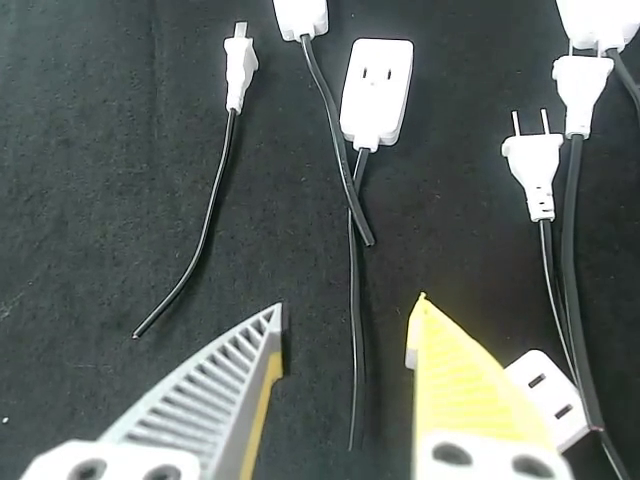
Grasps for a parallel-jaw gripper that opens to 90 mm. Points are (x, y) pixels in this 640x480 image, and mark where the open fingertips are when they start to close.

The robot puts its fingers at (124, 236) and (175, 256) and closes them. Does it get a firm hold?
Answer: No

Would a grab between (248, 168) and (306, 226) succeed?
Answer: No

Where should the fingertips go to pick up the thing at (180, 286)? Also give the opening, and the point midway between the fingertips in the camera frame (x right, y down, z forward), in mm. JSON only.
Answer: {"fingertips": [[136, 277], [196, 342]], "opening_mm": 46, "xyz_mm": [-67, 35, 211]}

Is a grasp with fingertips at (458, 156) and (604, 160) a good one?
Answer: Yes

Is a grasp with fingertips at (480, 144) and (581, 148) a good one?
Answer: Yes

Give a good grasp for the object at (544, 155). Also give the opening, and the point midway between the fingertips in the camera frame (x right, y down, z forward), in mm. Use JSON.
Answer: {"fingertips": [[487, 168], [570, 173]], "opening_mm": 35, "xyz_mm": [100, -29, 209]}

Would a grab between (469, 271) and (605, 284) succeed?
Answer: No

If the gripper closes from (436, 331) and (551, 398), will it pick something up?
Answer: No

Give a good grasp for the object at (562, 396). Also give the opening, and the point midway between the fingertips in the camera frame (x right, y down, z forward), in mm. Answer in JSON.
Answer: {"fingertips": [[482, 373], [608, 400]], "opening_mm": 44, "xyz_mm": [88, 57, 171]}

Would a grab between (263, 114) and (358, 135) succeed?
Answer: No

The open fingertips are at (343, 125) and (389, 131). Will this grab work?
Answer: No

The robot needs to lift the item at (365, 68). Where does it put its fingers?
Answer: [[321, 107], [423, 123]]

